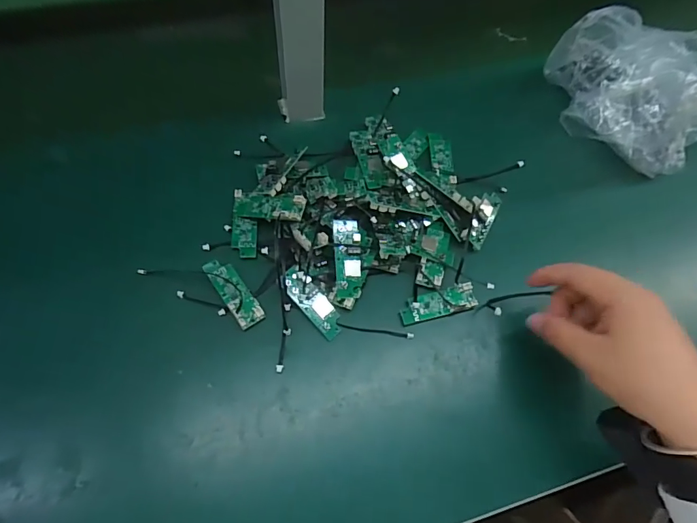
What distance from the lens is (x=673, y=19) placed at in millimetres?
1139

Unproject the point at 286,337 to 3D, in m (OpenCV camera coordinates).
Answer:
(-0.053, 0.065, 0.375)

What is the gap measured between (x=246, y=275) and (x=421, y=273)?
0.159 metres

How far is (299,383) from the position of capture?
0.360 metres

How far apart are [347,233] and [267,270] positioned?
8.1cm

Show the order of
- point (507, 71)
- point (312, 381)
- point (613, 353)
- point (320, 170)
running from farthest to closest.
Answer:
1. point (507, 71)
2. point (320, 170)
3. point (312, 381)
4. point (613, 353)

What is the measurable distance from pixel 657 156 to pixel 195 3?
0.542 meters

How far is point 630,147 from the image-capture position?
1.509 feet

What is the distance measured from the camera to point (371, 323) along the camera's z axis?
1.259 feet

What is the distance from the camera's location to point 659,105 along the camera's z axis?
0.449 meters

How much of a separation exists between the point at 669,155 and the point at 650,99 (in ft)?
0.203

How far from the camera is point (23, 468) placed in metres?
0.325

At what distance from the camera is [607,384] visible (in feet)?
0.973

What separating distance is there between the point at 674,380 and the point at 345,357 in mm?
227

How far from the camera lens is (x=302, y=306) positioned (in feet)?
1.240

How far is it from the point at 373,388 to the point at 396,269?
10.9 cm

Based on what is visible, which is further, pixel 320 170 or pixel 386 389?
pixel 320 170

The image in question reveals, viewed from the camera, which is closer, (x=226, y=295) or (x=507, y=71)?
(x=226, y=295)

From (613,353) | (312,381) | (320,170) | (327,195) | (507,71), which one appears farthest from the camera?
(507,71)

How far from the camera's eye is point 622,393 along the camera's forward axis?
290 mm

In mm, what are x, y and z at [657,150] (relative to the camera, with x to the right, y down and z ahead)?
(321, -116, 455)

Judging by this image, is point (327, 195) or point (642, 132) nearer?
point (327, 195)

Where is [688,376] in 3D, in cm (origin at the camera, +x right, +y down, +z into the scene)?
(20.6, 7.0, 26.6)
